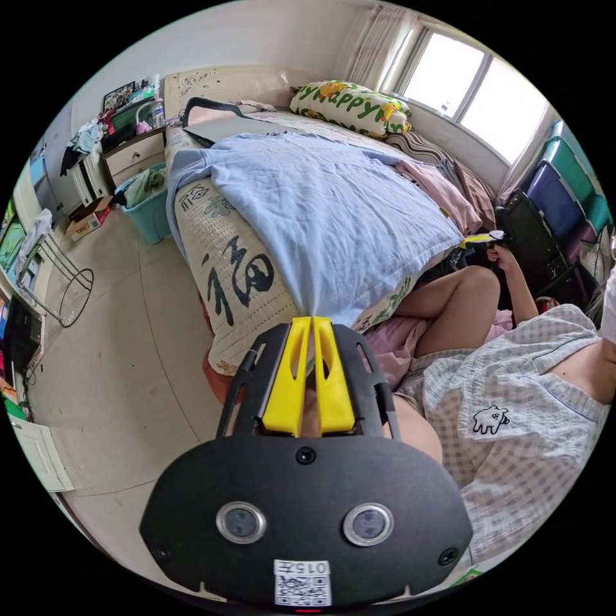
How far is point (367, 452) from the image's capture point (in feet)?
0.148

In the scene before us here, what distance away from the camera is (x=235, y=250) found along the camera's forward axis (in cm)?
19.6

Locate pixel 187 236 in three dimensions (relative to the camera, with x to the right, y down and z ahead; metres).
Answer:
(-0.199, -0.125, 0.236)

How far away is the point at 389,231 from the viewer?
25.4cm

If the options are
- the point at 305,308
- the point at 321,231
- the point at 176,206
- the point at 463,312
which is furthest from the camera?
the point at 463,312

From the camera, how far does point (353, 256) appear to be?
21.1cm

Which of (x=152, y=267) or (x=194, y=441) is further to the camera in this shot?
(x=152, y=267)

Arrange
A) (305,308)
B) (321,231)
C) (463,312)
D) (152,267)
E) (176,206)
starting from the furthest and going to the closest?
1. (152,267)
2. (463,312)
3. (176,206)
4. (321,231)
5. (305,308)

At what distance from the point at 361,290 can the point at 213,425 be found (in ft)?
1.984

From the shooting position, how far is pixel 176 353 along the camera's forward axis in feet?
1.767

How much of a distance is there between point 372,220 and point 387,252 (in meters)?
0.069

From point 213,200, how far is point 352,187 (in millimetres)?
263

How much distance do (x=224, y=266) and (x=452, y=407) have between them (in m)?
0.428

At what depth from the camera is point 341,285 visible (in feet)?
0.650

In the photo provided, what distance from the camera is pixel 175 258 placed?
2.283ft

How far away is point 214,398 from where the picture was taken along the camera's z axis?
20.14 inches

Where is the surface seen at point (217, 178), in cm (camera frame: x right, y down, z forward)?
(-16.7, -24.3, 24.2)

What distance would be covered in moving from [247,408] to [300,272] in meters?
0.148

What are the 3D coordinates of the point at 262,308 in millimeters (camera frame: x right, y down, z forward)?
(-48, -5, 179)

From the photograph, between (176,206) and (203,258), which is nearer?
(203,258)

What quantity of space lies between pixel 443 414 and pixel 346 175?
537mm

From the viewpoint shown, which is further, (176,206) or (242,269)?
(176,206)

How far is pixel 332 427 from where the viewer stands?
5.9 cm
